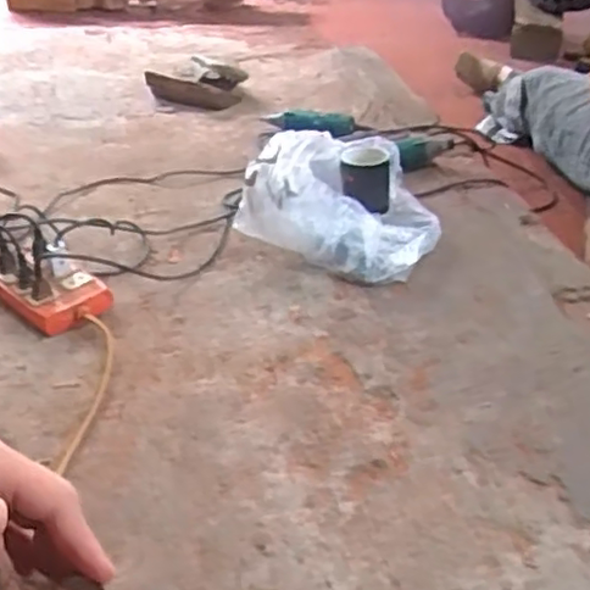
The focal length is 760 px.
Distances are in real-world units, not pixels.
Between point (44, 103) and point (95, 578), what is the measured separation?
1497 mm

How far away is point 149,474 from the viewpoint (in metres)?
0.807

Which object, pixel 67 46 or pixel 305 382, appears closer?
pixel 305 382

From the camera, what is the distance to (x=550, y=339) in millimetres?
930

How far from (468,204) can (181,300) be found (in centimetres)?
47.2

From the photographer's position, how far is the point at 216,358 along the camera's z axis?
954 millimetres

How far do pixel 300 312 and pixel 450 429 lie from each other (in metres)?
0.282

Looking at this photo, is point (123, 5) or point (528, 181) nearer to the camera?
point (528, 181)

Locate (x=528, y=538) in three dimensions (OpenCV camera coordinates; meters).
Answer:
(0.219, 0.228, 0.718)

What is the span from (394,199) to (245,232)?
10.15 inches

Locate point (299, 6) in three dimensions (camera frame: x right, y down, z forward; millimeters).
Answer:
(13, -884, 2307)

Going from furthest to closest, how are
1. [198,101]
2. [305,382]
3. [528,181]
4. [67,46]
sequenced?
[67,46], [198,101], [528,181], [305,382]

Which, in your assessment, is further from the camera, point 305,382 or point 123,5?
point 123,5

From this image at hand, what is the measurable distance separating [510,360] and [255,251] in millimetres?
418

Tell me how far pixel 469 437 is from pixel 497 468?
0.050 meters

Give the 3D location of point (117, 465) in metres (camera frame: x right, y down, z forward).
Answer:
(-0.189, 0.181, 0.817)

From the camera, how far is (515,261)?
3.495 ft

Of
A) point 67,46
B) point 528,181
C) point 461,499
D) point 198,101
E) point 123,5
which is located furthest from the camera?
point 123,5

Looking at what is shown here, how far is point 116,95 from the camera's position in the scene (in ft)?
5.675

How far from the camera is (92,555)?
1.195 feet

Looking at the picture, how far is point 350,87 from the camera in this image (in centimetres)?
163.4

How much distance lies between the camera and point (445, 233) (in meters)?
1.139

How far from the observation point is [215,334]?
0.996 meters
